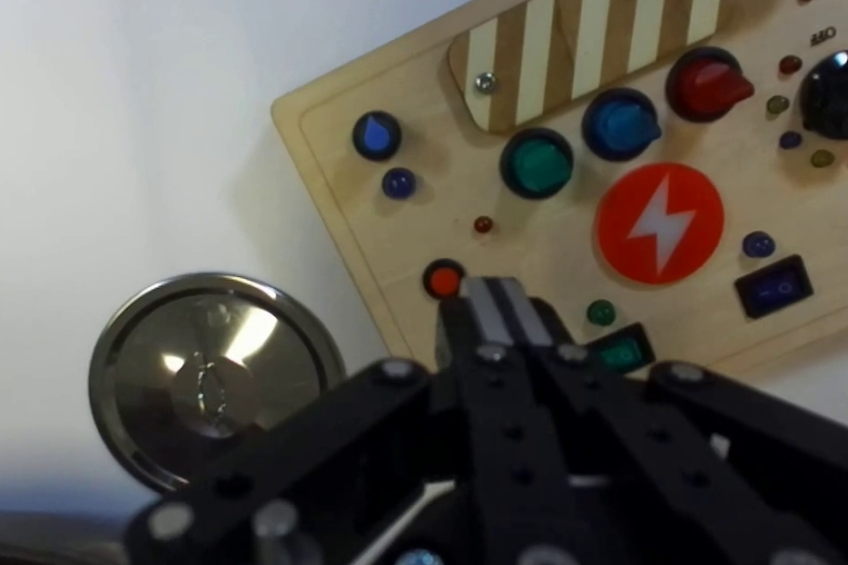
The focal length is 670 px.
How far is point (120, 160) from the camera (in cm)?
24.5
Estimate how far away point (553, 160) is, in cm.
19.8
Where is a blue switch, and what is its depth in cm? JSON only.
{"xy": [622, 129], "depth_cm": 19.6}
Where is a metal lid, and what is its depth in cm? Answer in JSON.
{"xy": [214, 358], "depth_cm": 25.8}
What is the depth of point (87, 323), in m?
0.261
